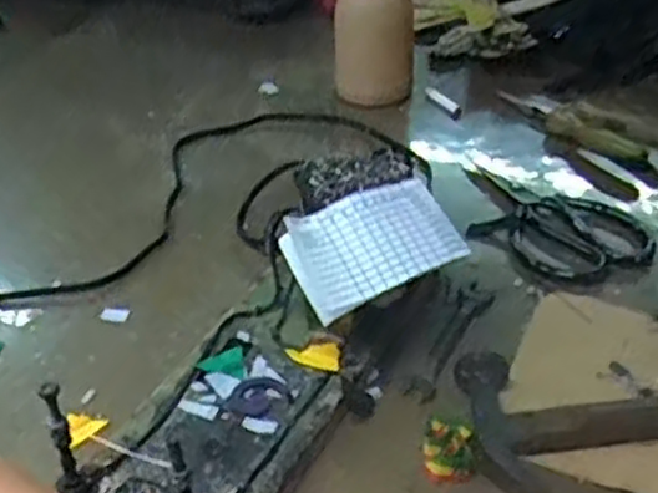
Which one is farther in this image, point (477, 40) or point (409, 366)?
point (477, 40)

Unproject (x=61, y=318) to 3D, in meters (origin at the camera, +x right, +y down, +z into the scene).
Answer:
(-0.194, 0.052, 0.635)

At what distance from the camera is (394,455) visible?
513 millimetres

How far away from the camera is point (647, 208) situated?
2.324 ft

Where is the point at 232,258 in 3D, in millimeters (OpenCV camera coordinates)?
(-76, 9, 695)

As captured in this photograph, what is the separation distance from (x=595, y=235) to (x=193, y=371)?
326 mm

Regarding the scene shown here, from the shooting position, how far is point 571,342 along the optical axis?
1.933ft

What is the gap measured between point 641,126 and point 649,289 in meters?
0.24

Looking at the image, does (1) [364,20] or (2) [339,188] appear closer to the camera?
(2) [339,188]

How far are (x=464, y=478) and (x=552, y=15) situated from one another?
0.71 metres

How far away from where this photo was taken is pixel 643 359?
1.861 ft

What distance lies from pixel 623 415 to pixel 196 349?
0.26 metres

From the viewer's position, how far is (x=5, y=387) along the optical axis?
0.57m

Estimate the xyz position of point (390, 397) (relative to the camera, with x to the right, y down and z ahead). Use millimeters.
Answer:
(39, 95, 558)

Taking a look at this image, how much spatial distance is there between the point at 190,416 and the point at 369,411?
0.11 m

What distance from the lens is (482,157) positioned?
2.691 ft

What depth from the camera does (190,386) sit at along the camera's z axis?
545mm

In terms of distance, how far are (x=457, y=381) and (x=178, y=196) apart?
340mm

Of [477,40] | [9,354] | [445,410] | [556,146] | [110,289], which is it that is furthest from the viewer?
[477,40]

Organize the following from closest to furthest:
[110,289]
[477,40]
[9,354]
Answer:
[9,354] → [110,289] → [477,40]

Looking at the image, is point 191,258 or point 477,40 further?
point 477,40

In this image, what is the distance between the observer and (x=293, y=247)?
51.7 centimetres

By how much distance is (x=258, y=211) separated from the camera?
71.5 centimetres
